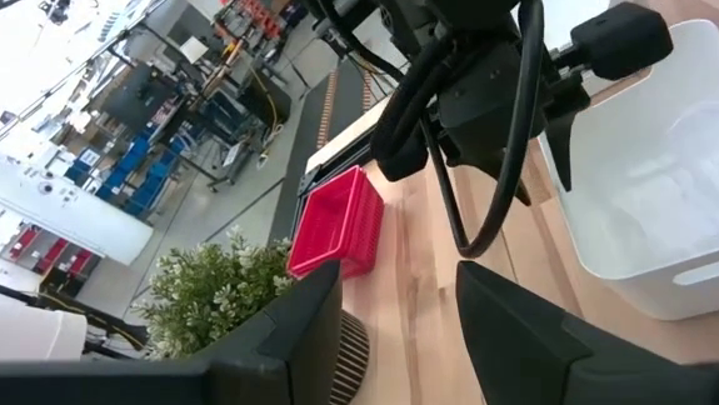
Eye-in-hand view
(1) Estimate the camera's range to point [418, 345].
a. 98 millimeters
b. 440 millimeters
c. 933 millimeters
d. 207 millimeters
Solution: b
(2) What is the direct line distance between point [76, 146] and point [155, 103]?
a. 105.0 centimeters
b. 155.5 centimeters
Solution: a
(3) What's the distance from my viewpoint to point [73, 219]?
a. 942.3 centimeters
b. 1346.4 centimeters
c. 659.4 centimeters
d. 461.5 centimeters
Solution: d
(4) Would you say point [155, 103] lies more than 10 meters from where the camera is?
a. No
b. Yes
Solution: a
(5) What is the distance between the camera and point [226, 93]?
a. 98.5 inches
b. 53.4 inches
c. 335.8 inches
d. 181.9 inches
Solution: d
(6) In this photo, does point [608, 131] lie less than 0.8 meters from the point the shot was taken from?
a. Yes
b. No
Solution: a
